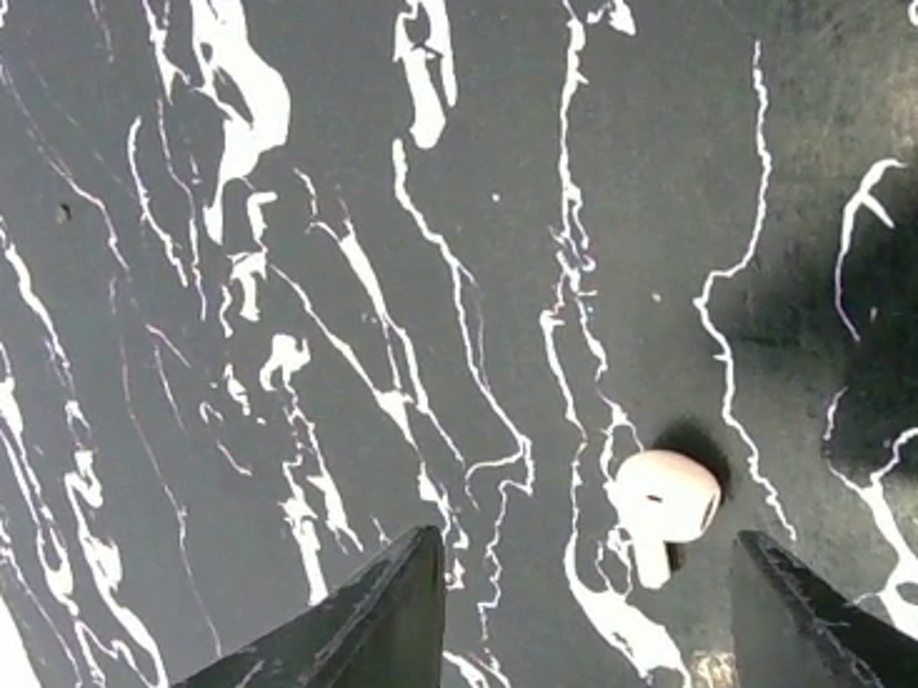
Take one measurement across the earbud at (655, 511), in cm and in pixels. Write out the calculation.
Real span ≈ 1.7 cm
Opposite edges: (613, 480), (691, 539)
Apparent span = √((691 - 613)² + (539 - 480)²) = 98 px
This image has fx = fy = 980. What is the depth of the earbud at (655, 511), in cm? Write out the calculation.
Distance = focal length × real span / apparent span = 980 × 1.7 / 98 = 17.0 cm
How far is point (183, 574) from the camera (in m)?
0.307
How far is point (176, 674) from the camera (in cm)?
34.2
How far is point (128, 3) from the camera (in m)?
0.213
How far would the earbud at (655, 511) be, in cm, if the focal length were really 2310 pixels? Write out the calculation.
Distance = focal length × real span / apparent span = 2310 × 1.7 / 98 = 40.1 cm
